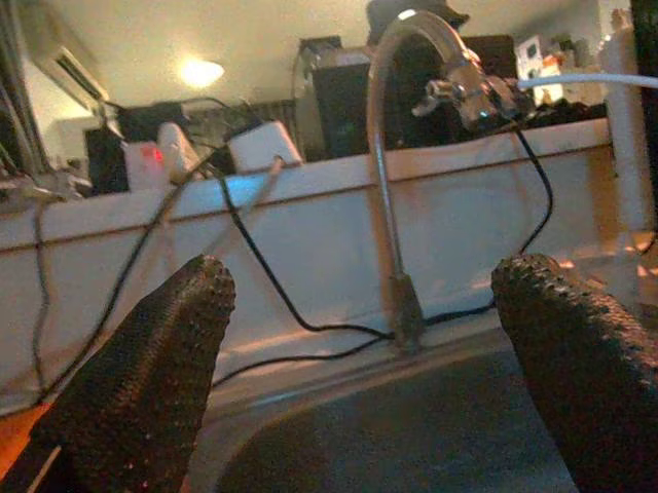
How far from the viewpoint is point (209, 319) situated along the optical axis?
0.284ft

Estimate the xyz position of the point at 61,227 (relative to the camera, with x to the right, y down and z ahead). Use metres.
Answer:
(-0.268, -0.021, 0.415)

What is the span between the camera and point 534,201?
553mm

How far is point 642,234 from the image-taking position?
503 mm

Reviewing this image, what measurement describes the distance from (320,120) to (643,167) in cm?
40.1

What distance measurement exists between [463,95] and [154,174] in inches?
14.11

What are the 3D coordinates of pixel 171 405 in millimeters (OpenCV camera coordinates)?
(-26, 26, 69)

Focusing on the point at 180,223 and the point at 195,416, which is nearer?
the point at 195,416

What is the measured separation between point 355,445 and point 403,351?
11.4 cm

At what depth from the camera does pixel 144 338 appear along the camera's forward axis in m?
0.069

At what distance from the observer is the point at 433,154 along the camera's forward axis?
507 millimetres

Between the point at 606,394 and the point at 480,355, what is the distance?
0.412m

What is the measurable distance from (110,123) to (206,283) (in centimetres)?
48.7

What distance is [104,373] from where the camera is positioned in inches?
2.46

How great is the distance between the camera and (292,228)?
47.6 cm

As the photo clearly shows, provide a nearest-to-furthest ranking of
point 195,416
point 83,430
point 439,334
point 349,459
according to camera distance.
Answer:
point 83,430 → point 195,416 → point 349,459 → point 439,334

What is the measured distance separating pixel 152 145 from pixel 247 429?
333 millimetres

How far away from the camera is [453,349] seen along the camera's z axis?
46.0 centimetres

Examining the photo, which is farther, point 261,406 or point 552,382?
point 261,406

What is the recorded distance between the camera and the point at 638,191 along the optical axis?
489 mm

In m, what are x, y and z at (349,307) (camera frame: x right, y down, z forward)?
(0.024, 0.072, 0.500)

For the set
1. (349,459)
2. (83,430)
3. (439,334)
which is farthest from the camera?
(439,334)

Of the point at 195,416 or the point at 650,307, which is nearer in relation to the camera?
the point at 195,416
